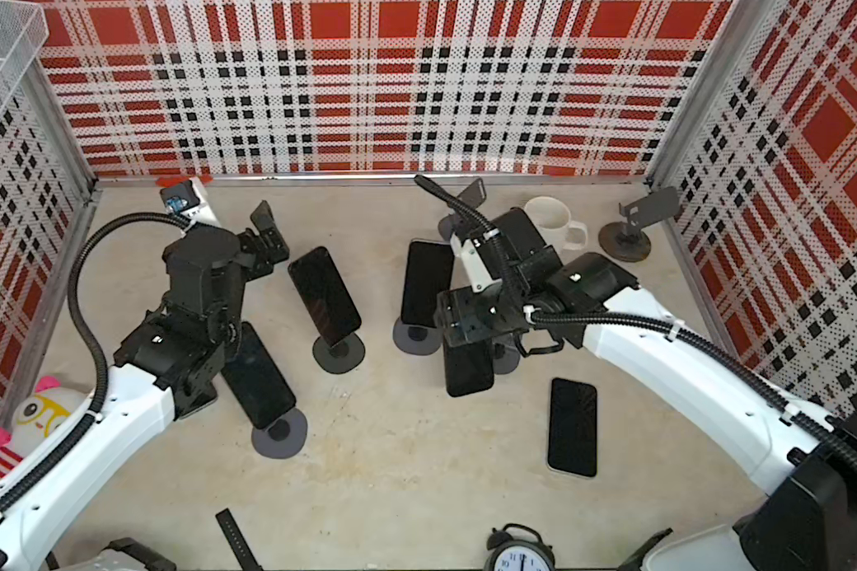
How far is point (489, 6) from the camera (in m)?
0.993
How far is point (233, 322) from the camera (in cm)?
61.7
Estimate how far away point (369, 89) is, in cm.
112.9
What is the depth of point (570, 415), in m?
0.917
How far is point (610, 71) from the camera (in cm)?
109.1
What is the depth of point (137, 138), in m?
1.193
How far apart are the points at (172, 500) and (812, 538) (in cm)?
73.0
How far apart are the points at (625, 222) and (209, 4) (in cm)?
80.4
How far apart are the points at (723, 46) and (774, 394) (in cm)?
77.7
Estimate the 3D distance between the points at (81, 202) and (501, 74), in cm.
88.2
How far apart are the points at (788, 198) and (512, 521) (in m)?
0.634
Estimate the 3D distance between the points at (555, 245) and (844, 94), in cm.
45.1
